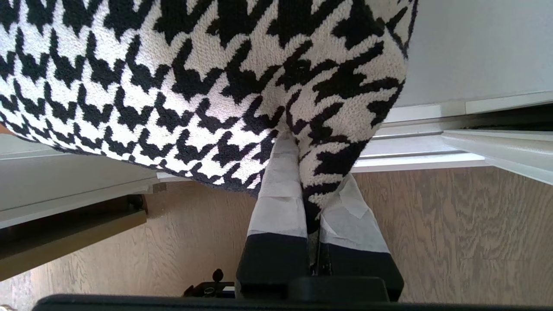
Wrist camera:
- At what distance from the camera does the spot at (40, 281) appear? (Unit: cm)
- 112.8 centimetres
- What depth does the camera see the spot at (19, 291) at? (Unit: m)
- 1.184 metres
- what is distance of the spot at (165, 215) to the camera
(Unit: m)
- 0.883 metres
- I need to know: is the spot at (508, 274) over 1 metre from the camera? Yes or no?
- no
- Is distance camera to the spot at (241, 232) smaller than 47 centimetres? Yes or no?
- no
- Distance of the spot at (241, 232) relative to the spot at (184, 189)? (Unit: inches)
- 8.6 inches
